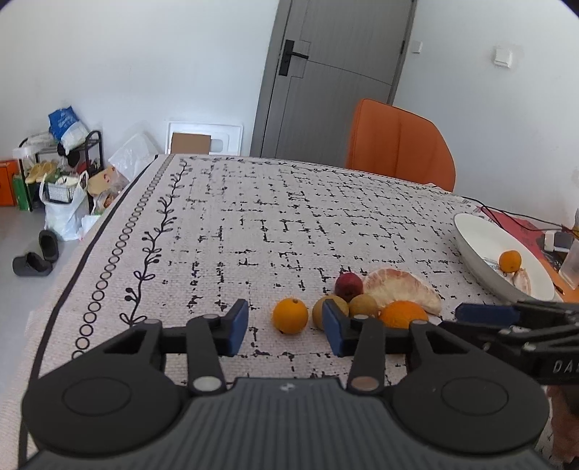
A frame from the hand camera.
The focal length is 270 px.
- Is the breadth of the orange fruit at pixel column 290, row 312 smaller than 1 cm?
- no
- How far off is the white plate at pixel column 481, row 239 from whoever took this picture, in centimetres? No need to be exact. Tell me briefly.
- Close to 36 cm.
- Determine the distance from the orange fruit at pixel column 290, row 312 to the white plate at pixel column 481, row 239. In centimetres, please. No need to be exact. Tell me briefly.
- Estimated: 37 cm.
